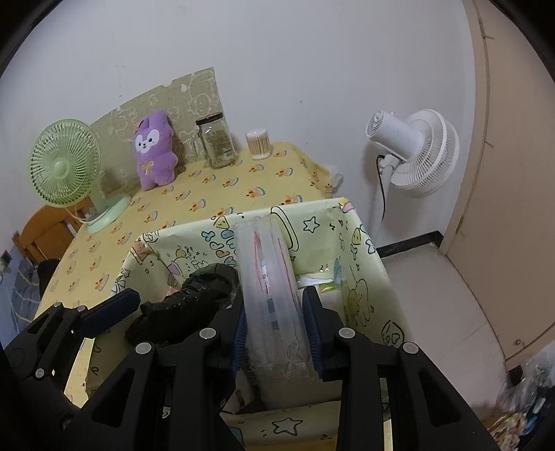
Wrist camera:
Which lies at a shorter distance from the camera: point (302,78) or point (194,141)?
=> point (302,78)
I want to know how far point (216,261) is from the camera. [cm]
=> 19.0
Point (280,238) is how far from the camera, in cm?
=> 12.8
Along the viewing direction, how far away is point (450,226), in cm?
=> 90.0
